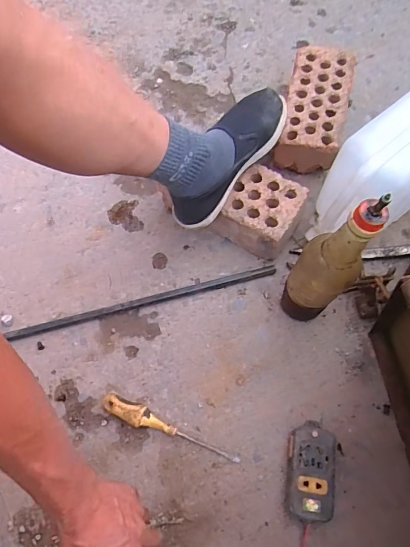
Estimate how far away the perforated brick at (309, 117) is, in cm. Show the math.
Opposite edges: (329, 47), (299, 173)
Physical span across the line of sight: about 24.6 cm
Apparent span = sqrt((329 - 299)^2 + (173 - 47)^2) = 130 px
Focal length: about 400 px
Depth = focal length * physical span / apparent span = 400 * 24.6 / 130 = 75.7 cm
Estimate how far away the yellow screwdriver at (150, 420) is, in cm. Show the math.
Opposite edges: (102, 404), (239, 458)
Physical span across the line of sight: about 21.4 cm
Apparent span = sqrt((239 - 102)^2 + (458 - 404)^2) = 147 px
Depth = focal length * physical span / apparent span = 400 * 21.4 / 147 = 58.2 cm
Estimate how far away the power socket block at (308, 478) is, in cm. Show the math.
Opposite edges: (313, 421), (308, 523)
Physical span across the line of sight: about 13.9 cm
Apparent span = sqrt((313 - 308)^2 + (523 - 421)^2) = 102 px
Depth = focal length * physical span / apparent span = 400 * 13.9 / 102 = 54.5 cm
